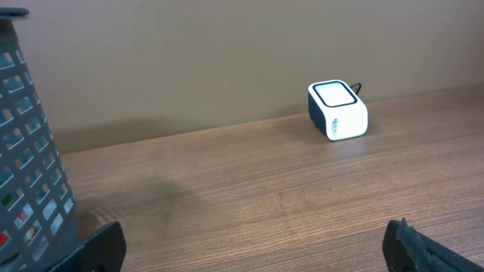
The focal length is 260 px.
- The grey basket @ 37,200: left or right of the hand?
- Left!
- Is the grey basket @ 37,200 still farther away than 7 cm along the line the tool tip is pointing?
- yes
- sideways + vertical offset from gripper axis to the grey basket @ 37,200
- Left by 21.9 cm; down by 9.2 cm
